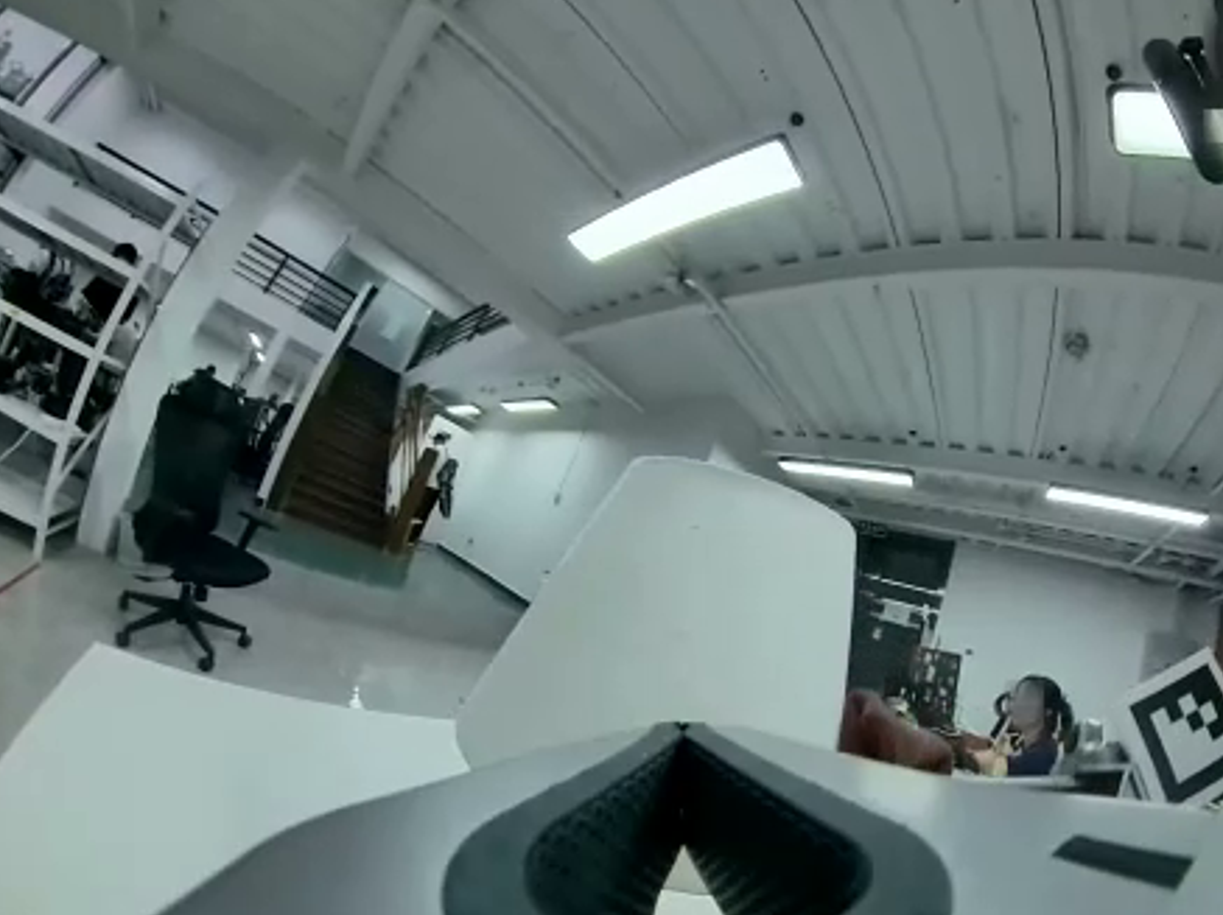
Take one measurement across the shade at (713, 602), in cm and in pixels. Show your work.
Physical size ≈ 16.3 cm
Opposite edges: (523, 613), (853, 595)
Size in pixels = √((853 − 523)² + (613 − 595)²) = 330 px
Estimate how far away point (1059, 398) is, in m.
2.021
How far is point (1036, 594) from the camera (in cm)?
344.4
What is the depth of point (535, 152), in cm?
174.1
